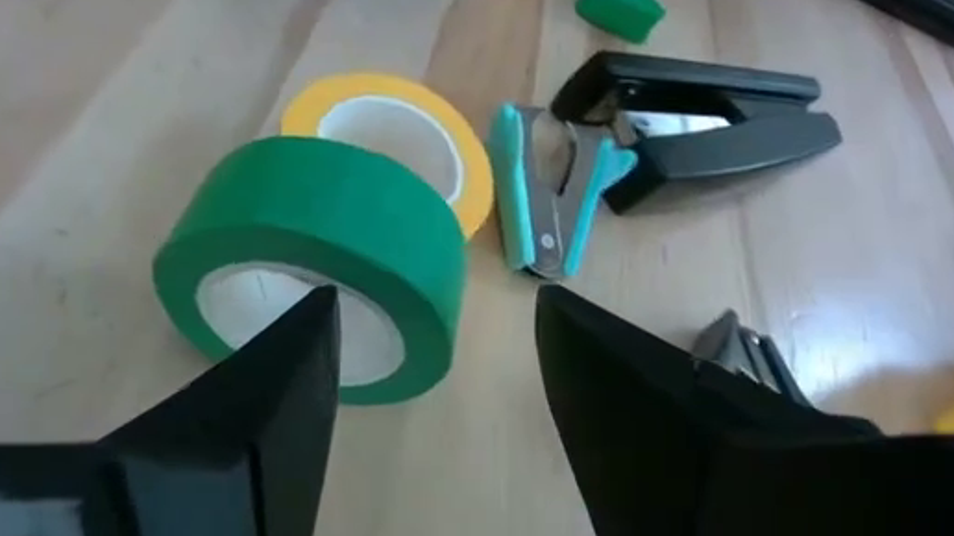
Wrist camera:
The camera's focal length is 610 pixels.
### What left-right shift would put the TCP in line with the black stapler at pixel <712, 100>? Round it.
right: 4 inches

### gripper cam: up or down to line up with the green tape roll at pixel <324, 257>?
up

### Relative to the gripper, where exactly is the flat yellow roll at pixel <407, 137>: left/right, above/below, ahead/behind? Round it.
left: 0 inches, up: 1 inch, forward: 3 inches

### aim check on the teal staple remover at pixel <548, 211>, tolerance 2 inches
yes

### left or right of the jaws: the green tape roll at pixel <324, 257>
left

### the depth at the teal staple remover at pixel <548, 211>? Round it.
7 inches

